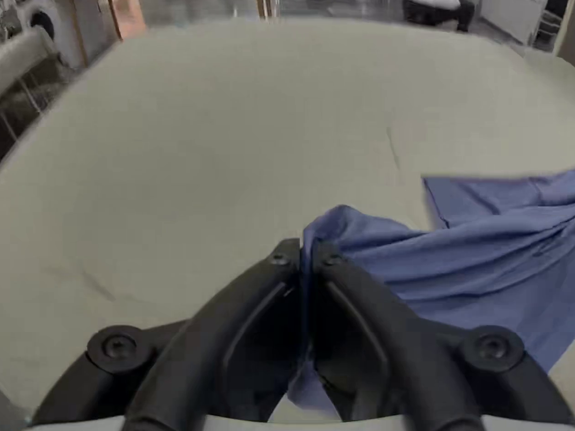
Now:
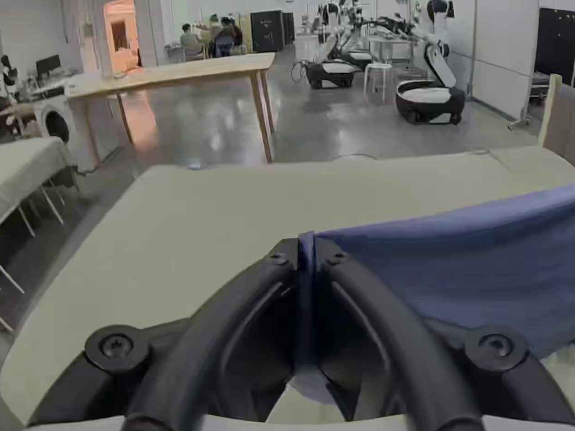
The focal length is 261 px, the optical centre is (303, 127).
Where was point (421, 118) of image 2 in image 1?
[427, 21]
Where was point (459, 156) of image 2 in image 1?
[476, 38]
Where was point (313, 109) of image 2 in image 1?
[313, 5]
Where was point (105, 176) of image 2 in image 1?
[90, 66]
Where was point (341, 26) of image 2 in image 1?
out of view
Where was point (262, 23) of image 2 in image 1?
out of view
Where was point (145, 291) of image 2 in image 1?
[109, 135]
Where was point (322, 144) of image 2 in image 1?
hidden
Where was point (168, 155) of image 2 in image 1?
hidden
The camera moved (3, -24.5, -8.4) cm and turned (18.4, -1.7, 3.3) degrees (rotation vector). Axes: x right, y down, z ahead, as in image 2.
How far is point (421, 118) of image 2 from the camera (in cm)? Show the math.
Match in image 1: (427, 21)
Lens distortion: too large to triangulate
Depth by eye ≈ 241.2 cm
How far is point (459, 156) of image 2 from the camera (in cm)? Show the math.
Match in image 1: (476, 38)
Lens distortion: too large to triangulate
Depth by eye ≈ 102.7 cm
